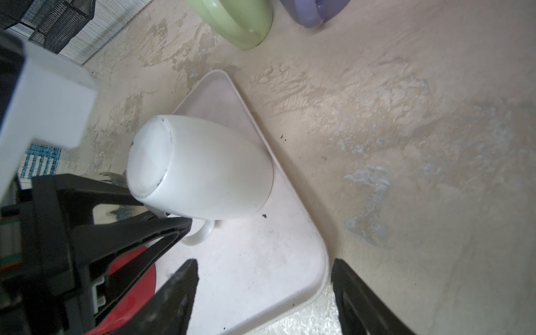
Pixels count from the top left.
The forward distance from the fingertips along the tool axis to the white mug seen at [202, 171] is 4.7 cm.
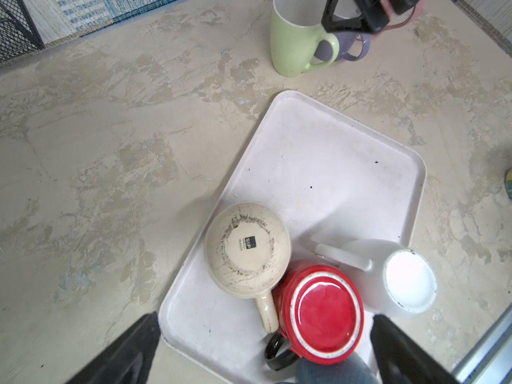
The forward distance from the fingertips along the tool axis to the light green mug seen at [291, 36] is 30.6 cm.
